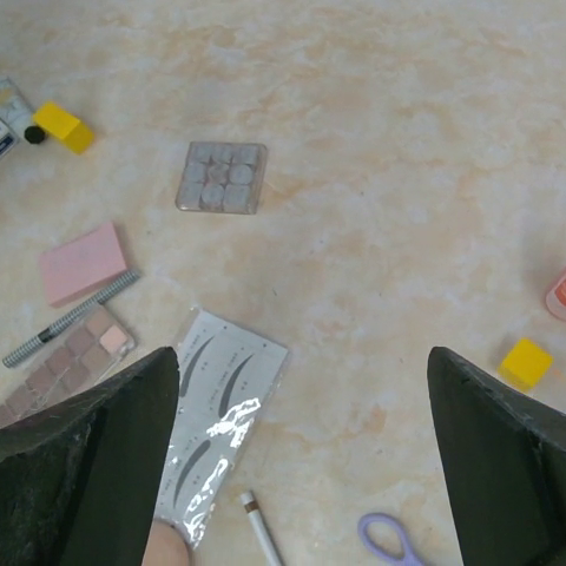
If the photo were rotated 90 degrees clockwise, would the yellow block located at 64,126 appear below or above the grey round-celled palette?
above
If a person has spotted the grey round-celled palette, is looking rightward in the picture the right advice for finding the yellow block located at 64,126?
no
